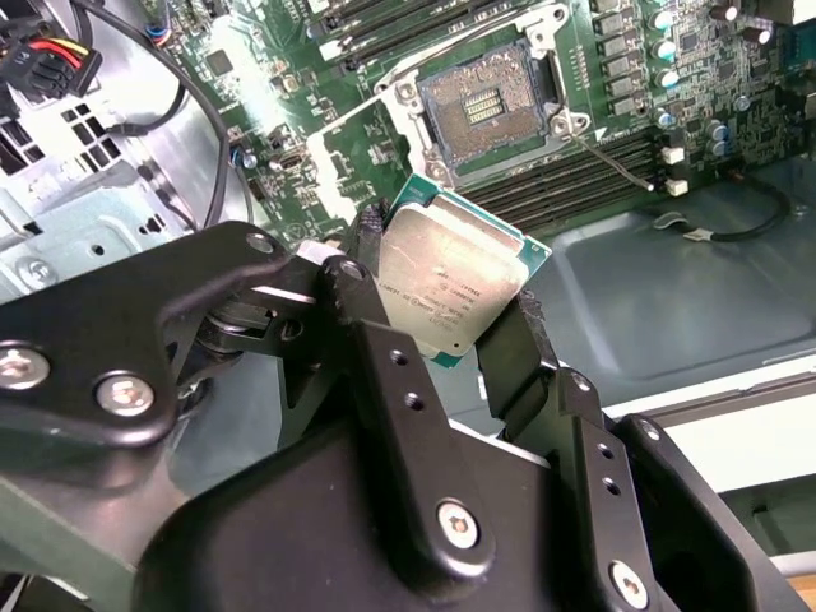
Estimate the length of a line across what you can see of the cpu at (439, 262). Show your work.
Real span ≈ 4.4 cm
Opposite edges: (385, 215), (499, 313)
Span in pixels = √((499 - 385)² + (313 - 215)²) = 150 px
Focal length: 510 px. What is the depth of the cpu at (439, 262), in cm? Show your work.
Depth = focal length · real span / span in pixels = 510 · 4.4 / 150 = 15.0 cm
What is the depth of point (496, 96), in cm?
26.7
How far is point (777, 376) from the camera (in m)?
0.182
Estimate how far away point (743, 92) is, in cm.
26.5
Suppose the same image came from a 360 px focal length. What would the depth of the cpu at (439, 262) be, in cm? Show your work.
Depth = focal length · real span / span in pixels = 360 · 4.4 / 150 = 10.6 cm
